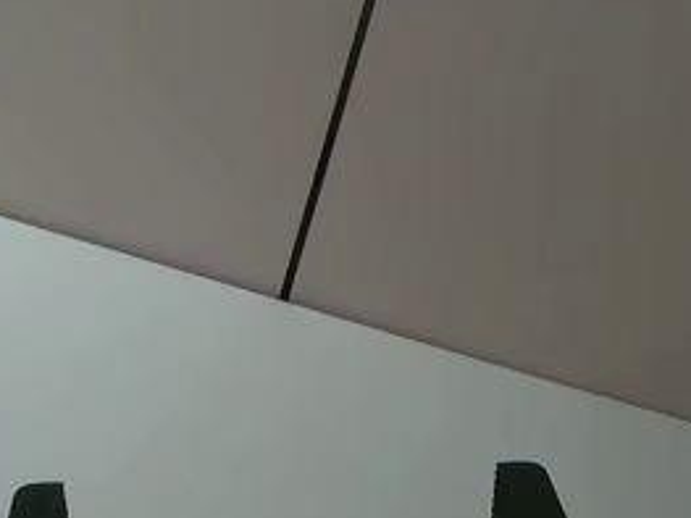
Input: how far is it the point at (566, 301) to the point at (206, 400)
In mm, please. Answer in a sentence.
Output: The 3D distance between the point at (566, 301) and the point at (206, 400) comes to 167 millimetres.
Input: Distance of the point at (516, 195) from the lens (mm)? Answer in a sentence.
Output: Judging by eye, the point at (516, 195) is 448 millimetres from the camera.
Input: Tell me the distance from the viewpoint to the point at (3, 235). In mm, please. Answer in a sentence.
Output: The point at (3, 235) appears at a camera distance of 476 millimetres.
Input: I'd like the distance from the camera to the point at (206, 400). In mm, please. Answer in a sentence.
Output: The distance between the camera and the point at (206, 400) comes out to 431 millimetres.
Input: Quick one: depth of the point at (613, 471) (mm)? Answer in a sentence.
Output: The point at (613, 471) is at a depth of 465 millimetres.
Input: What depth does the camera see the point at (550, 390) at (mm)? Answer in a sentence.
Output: The camera depth at the point at (550, 390) is 495 millimetres.
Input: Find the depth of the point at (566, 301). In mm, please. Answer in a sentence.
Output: The range from the camera to the point at (566, 301) is 475 millimetres.
